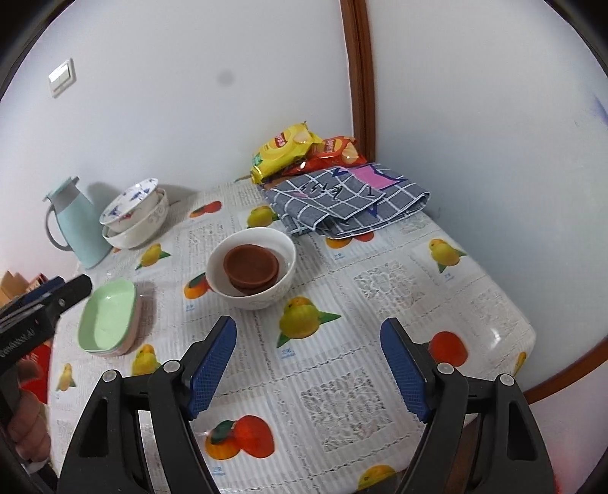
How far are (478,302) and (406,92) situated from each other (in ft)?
1.620

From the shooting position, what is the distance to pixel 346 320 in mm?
284

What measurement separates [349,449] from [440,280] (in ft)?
0.817

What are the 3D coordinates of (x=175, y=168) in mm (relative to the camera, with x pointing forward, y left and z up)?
(524, 359, 243)

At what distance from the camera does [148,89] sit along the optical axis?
1.154 feet

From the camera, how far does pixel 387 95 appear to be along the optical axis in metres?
0.492

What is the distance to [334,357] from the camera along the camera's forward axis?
0.252 meters

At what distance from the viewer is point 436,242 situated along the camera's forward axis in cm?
34.7

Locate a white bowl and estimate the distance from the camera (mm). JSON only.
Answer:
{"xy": [281, 289], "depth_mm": 273}

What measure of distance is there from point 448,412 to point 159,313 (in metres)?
0.388

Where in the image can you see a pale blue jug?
(82, 232)

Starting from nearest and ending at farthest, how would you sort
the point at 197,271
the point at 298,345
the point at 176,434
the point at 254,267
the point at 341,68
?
the point at 176,434 → the point at 298,345 → the point at 254,267 → the point at 197,271 → the point at 341,68

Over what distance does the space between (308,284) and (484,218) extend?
38.4 centimetres

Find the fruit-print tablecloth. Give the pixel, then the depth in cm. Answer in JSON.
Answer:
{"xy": [342, 395], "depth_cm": 22.0}

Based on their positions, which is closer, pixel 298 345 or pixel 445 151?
pixel 298 345

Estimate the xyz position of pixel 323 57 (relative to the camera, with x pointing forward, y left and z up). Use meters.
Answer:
(0.468, -0.039, 0.556)

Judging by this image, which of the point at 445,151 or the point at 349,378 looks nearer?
the point at 349,378

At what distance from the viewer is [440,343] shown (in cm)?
23.9

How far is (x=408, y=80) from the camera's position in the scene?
1.309ft

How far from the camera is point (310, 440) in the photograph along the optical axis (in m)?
0.188
